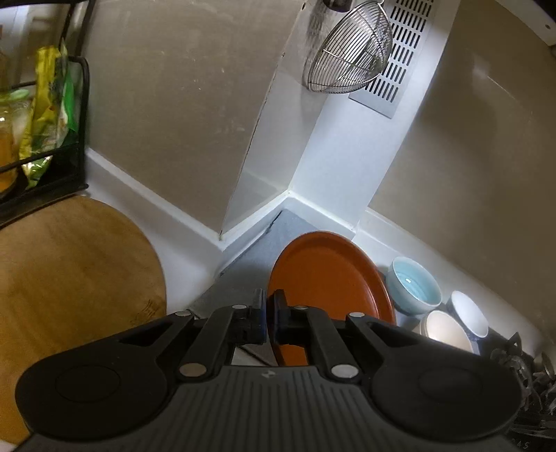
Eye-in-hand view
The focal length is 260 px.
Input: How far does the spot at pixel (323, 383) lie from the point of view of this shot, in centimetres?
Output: About 5.5 centimetres.
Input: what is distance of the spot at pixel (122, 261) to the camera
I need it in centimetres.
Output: About 26.9 centimetres.
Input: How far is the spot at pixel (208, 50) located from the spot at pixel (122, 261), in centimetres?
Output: About 25.5 centimetres.
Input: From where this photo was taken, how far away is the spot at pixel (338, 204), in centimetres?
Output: About 46.8 centimetres.
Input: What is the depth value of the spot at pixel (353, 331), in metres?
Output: About 0.088 metres.
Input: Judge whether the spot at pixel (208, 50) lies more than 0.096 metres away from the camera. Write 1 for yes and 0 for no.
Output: 1
